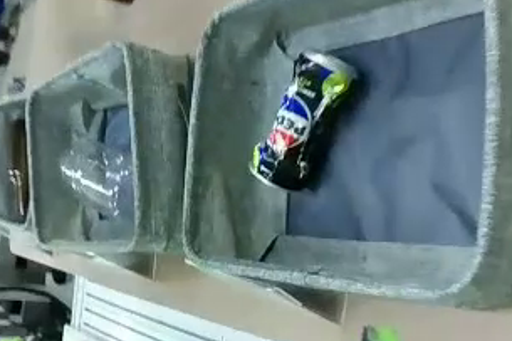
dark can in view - yes
